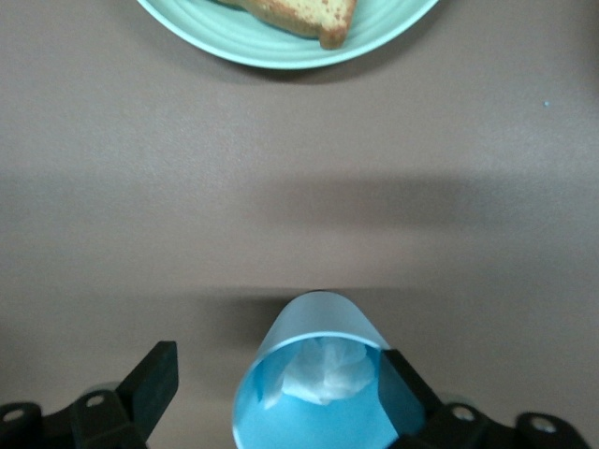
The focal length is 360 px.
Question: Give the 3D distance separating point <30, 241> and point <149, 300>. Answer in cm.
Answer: Approx. 8.1 cm.

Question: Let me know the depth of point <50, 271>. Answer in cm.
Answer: Approx. 22.4 cm.

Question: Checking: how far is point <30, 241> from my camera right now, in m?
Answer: Approx. 0.222 m.

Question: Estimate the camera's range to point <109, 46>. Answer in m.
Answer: Approx. 0.205 m.

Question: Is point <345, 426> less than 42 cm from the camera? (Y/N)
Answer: Y.

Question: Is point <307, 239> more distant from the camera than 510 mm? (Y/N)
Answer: N.

